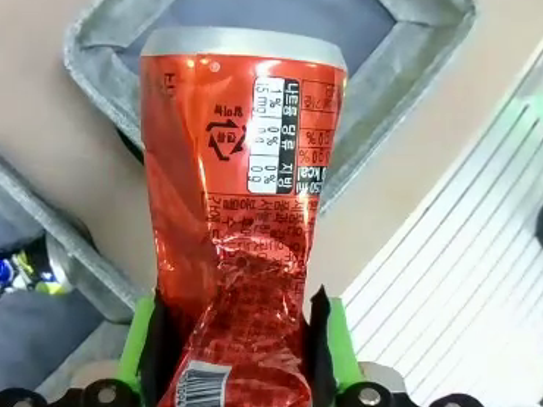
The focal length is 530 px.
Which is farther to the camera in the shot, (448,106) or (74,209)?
(448,106)

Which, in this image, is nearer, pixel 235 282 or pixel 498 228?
pixel 235 282

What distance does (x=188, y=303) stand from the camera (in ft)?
0.417

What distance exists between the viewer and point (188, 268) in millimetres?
124

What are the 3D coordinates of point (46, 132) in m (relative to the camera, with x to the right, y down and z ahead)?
(-0.181, -0.057, 0.401)

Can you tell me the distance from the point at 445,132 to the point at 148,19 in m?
0.287

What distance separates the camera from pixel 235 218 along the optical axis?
11.7cm

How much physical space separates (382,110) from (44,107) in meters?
0.288

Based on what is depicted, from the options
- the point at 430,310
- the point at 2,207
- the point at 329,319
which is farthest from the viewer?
the point at 430,310

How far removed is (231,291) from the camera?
12.0cm

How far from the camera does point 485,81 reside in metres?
0.494

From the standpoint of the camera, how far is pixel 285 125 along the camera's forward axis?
0.114 m

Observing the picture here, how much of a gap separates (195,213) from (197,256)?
1.0 centimetres

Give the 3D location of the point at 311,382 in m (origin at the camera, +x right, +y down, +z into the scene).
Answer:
(0.011, 0.045, 0.130)

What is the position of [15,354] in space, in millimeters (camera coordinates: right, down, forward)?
(-214, 130, 404)

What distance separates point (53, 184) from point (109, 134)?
0.061 m

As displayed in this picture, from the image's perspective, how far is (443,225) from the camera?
0.751 meters

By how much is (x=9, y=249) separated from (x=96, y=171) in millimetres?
96

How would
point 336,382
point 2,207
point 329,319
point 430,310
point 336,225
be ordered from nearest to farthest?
point 336,382
point 329,319
point 2,207
point 336,225
point 430,310

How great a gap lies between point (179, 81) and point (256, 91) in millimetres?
17

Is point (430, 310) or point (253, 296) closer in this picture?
point (253, 296)

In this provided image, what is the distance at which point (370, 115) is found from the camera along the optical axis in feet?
1.514

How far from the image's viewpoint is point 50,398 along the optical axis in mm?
411
